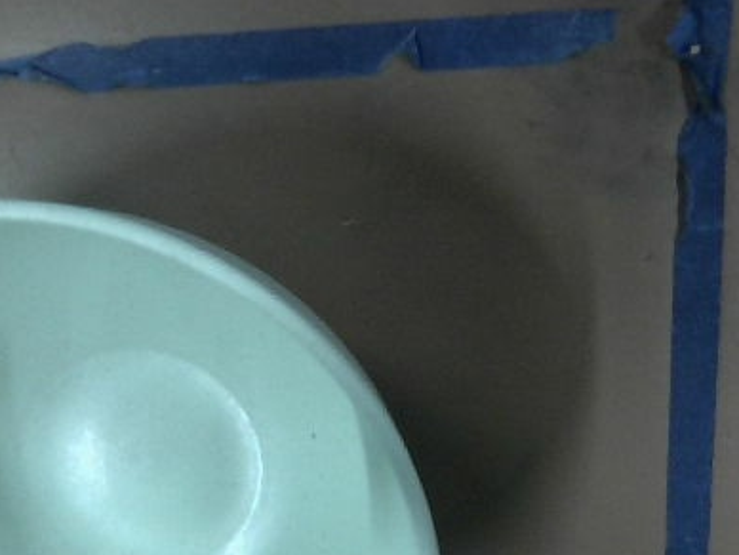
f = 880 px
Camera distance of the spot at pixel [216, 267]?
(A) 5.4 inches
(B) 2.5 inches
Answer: (A) 5.4 inches
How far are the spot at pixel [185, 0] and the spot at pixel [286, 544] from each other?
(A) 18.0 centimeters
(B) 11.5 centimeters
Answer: (B) 11.5 centimeters
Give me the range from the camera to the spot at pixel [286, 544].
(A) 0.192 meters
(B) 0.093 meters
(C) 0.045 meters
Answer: (A) 0.192 meters
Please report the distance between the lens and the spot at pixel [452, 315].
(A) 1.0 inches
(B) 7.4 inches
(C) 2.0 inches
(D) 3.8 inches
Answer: (B) 7.4 inches
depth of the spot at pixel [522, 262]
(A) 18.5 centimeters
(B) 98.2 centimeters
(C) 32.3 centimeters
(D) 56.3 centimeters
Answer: (A) 18.5 centimeters
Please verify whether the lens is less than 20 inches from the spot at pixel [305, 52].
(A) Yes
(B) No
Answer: (A) Yes
